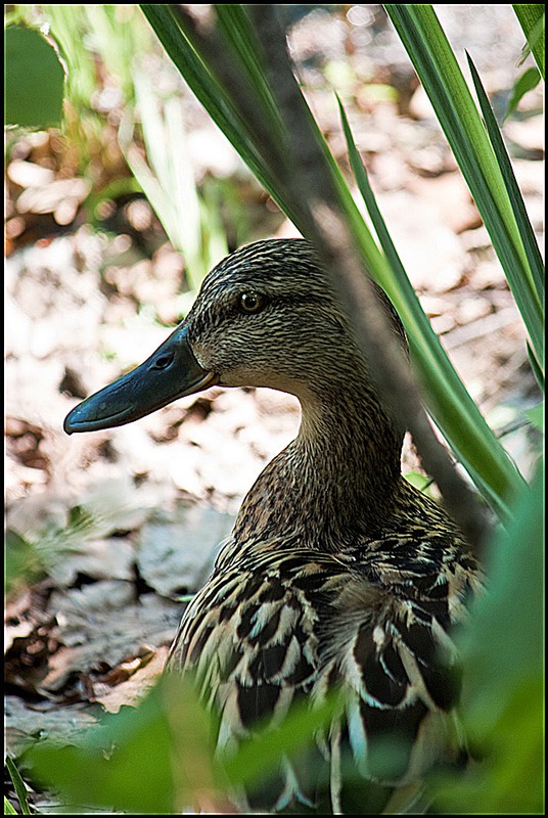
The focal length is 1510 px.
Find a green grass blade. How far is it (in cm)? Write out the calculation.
Position in the image: (438, 363)
Opposite edges: (339, 102), (502, 513)
Apparent size = sqrt((502 - 339)^2 + (513 - 102)^2) = 442 px
True size ≈ 16.2 cm
Depth = focal length * true size / apparent size = 1510 * 16.2 / 442 = 55.3 cm
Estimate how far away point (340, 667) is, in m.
0.47
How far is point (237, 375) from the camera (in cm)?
64.0
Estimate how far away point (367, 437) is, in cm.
62.3
